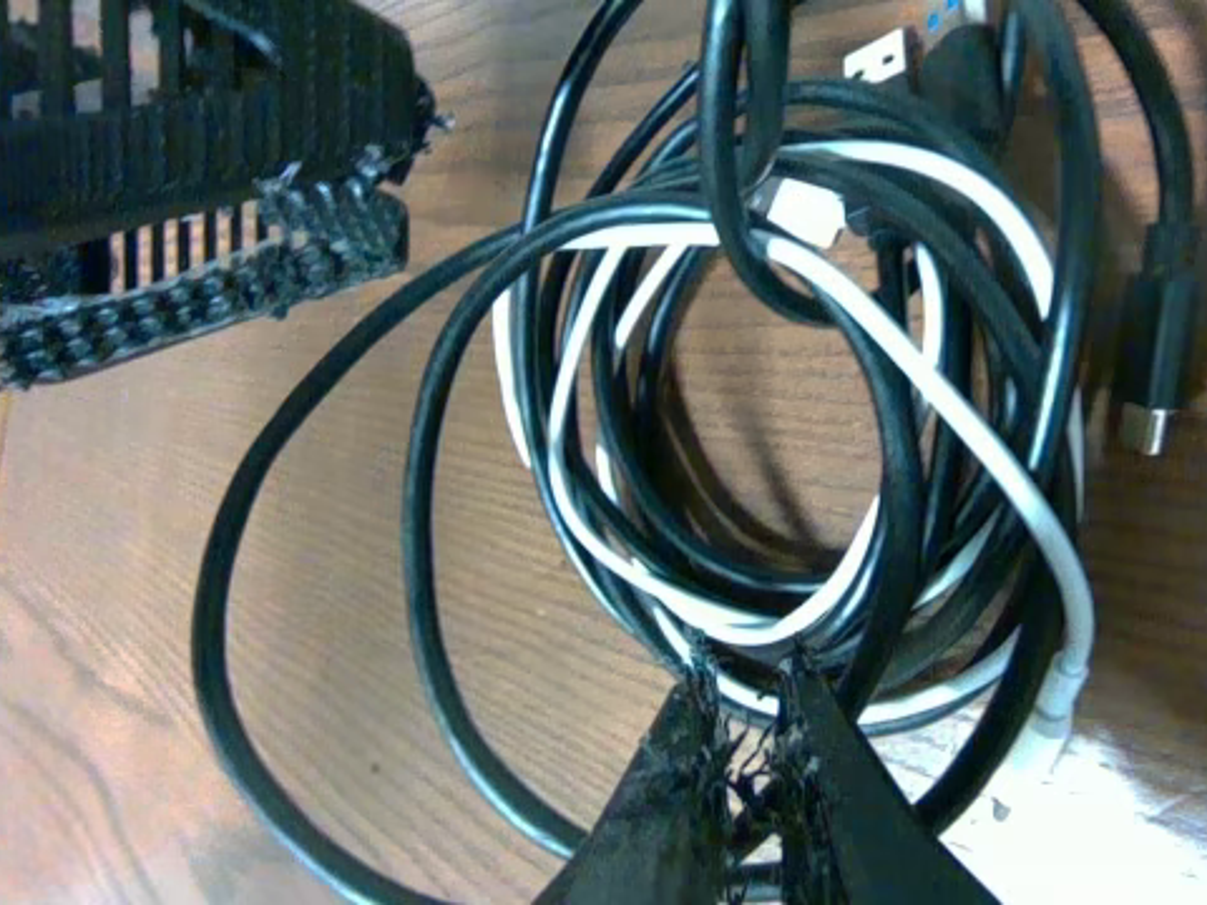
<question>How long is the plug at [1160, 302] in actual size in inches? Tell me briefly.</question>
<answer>Measured end to end, the plug at [1160, 302] is approximately 1.3 inches.</answer>
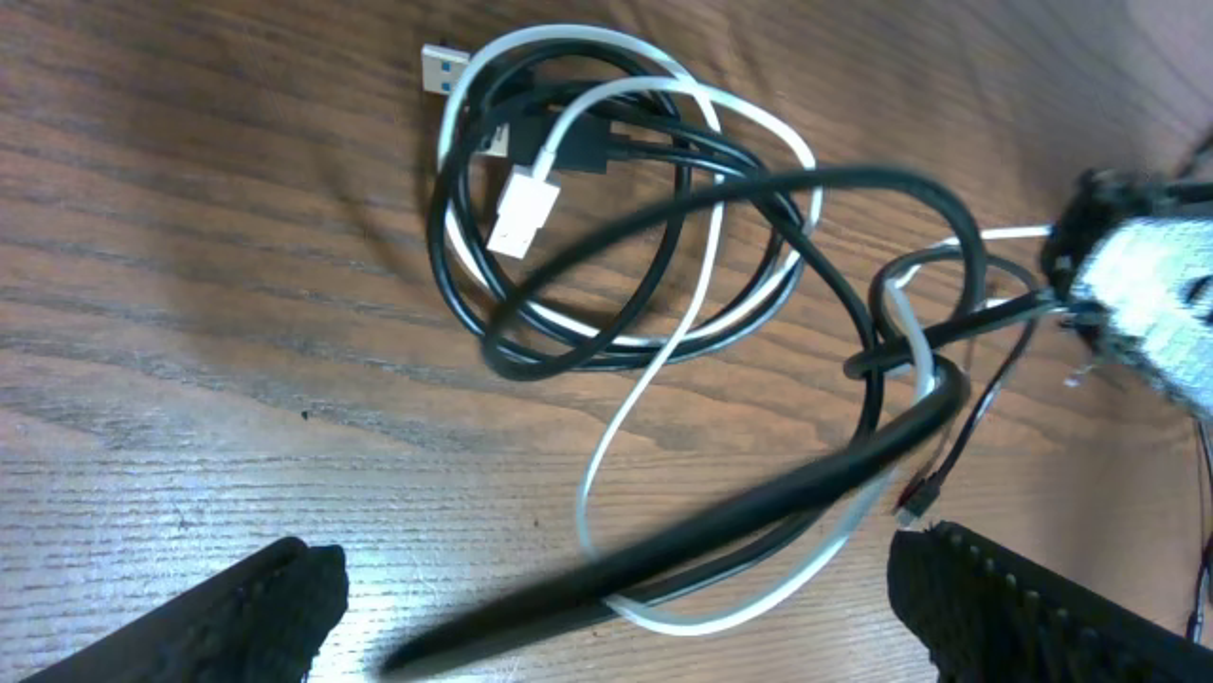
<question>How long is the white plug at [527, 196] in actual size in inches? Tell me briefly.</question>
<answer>Measured end to end, the white plug at [527, 196] is approximately 1.0 inches.</answer>
